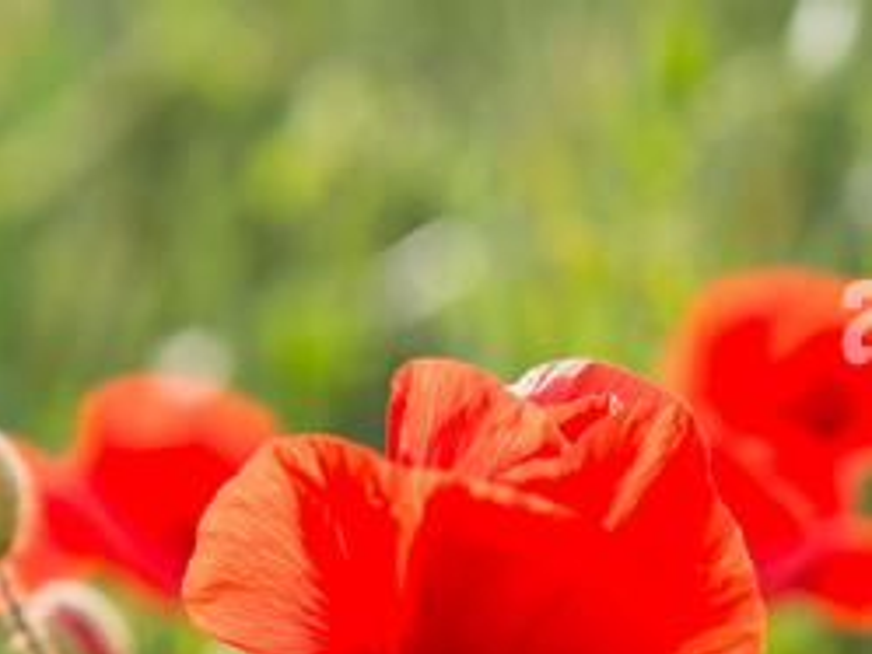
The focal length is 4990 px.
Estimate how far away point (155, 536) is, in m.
0.84
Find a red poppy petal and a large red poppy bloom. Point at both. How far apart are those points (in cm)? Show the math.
Red poppy petal: pixel (576, 624), depth ≈ 62.5 cm
Large red poppy bloom: pixel (499, 557), depth ≈ 61.8 cm
Gap across the image ≈ 1.3 cm
Depth gap = 62.5 - 61.8 = 0.7 cm
Straight-line distance = sqrt(gap across the image^2 + depth gap^2) = sqrt(1.3^2 + 0.7^2) = 1.5 cm
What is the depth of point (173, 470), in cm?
84.6
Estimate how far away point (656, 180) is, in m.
1.03
